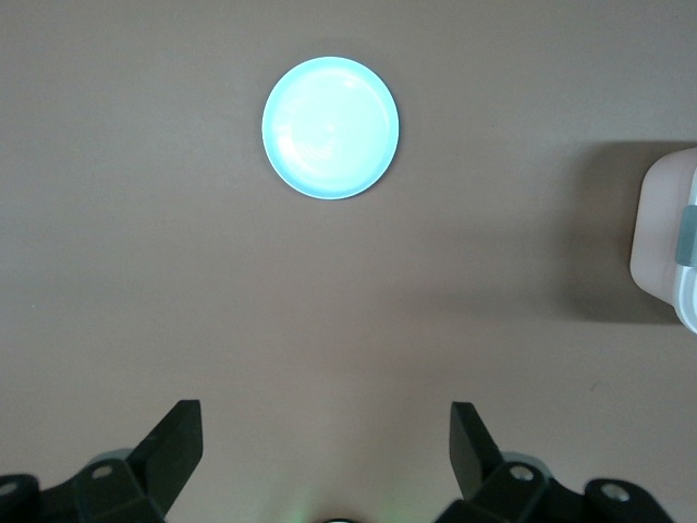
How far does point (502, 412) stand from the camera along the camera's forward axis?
655 mm

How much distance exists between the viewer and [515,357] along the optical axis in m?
0.64

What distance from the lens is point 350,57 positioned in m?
0.56

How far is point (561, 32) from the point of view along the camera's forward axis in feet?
1.79

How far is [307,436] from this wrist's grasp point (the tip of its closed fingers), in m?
0.56

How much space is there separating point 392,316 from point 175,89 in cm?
44.6

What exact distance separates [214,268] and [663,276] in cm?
59.7

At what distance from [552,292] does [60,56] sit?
0.77 meters

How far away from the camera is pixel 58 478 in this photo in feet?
2.36

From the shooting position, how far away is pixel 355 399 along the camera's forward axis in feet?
2.17

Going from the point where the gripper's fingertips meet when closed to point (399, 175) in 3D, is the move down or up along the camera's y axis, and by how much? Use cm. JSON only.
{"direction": "up", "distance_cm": 18.9}

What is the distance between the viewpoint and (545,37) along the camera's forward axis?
21.57 inches

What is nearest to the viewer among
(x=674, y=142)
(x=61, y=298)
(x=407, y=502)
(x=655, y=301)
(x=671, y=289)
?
(x=671, y=289)

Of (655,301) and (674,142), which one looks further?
(655,301)

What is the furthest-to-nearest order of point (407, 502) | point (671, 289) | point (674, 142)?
point (407, 502) > point (674, 142) > point (671, 289)

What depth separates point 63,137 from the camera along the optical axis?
0.60 meters

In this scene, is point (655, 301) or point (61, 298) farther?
point (61, 298)

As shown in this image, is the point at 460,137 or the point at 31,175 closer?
the point at 460,137

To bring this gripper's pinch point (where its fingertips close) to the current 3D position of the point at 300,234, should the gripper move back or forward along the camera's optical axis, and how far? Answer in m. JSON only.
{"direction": "forward", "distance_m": 0.451}

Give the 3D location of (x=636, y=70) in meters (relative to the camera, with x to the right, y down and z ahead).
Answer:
(0.374, -0.258, 0.550)

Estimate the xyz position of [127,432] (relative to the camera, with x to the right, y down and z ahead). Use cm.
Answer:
(-37.1, 27.5, 69.4)

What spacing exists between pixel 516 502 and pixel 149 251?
0.64 metres

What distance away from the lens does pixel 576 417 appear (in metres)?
0.65

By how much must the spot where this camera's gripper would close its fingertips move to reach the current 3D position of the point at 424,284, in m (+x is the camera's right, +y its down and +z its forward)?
(0.116, -0.035, 0.457)

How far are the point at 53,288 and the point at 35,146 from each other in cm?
21.2

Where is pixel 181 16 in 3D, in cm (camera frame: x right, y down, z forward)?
(-23.1, -33.7, 56.5)

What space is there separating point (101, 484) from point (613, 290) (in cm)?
67.4
